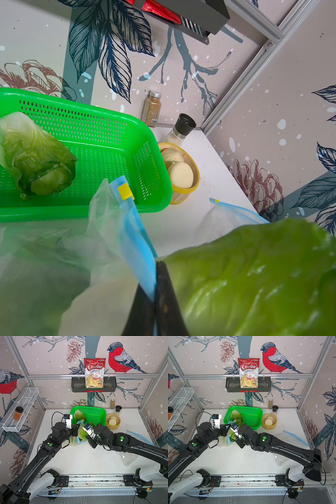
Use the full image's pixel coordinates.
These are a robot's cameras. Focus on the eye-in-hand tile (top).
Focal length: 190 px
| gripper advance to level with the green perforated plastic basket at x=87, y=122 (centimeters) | 40.4 |
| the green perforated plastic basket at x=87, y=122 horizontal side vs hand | left |
